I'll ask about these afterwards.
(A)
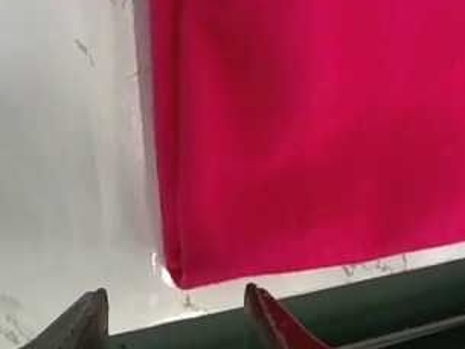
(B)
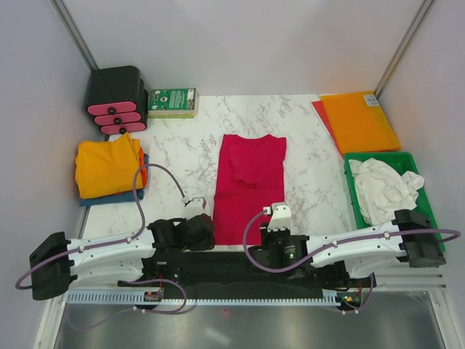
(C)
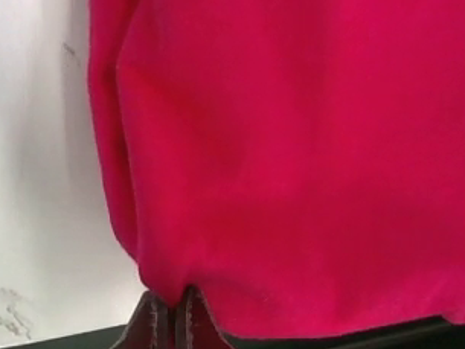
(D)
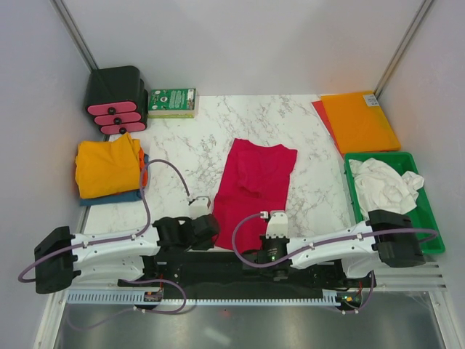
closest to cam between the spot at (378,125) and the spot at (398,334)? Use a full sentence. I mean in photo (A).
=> The nearer to the camera, of the spot at (378,125) and the spot at (398,334), is the spot at (378,125).
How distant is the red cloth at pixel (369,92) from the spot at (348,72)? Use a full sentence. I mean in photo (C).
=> The actual distance between the spot at (348,72) and the red cloth at pixel (369,92) is close to 8 mm.
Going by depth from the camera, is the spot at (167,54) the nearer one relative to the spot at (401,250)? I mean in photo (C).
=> yes
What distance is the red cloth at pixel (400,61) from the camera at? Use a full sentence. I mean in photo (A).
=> The z-distance from the camera to the red cloth at pixel (400,61) is 169 mm.
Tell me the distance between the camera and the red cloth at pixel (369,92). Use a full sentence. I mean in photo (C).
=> The distance from the camera to the red cloth at pixel (369,92) comes out to 149 mm.
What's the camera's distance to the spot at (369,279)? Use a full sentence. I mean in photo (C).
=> Looking through the camera, the spot at (369,279) is about 161 mm away.
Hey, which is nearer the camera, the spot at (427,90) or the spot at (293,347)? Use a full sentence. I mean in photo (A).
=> The nearer to the camera, of the spot at (427,90) and the spot at (293,347), is the spot at (293,347).
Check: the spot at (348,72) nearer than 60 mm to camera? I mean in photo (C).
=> no
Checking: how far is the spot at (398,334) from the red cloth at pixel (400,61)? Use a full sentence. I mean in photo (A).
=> The straight-line distance between the spot at (398,334) and the red cloth at pixel (400,61) is 101 mm.
